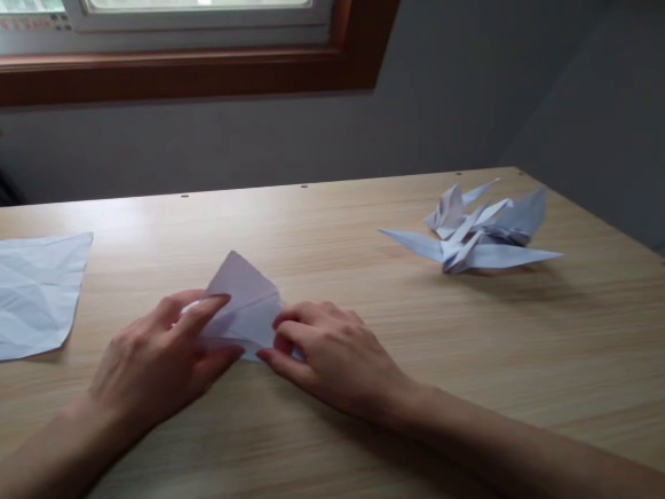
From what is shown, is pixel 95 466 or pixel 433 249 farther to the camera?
pixel 433 249

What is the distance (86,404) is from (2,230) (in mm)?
339

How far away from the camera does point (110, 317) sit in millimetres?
325

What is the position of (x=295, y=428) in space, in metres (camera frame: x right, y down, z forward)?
(-0.028, 0.179, 0.267)

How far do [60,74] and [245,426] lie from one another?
993 millimetres

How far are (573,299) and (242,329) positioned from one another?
0.339m

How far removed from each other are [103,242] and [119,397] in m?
0.276

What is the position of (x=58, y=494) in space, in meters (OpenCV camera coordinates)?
(-0.159, 0.193, 0.178)

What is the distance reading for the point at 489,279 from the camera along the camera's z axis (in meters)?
0.439

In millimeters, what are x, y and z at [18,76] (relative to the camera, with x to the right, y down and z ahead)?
(-670, -497, 690)

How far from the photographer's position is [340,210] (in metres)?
0.522

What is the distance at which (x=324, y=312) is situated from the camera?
0.307 meters

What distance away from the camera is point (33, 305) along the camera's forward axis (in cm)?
30.5

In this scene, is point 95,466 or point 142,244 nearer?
point 95,466

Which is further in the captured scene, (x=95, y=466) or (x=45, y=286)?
(x=45, y=286)

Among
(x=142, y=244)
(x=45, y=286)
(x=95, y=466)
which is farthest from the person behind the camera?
(x=142, y=244)

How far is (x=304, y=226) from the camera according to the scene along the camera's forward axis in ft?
1.574

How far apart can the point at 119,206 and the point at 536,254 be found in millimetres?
508

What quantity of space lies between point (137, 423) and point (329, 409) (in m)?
0.143

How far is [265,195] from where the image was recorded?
522 millimetres

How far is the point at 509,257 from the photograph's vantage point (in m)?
0.432

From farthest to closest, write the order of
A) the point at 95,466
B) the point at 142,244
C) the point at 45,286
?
the point at 142,244 → the point at 45,286 → the point at 95,466

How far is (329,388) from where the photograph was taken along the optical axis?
0.266m
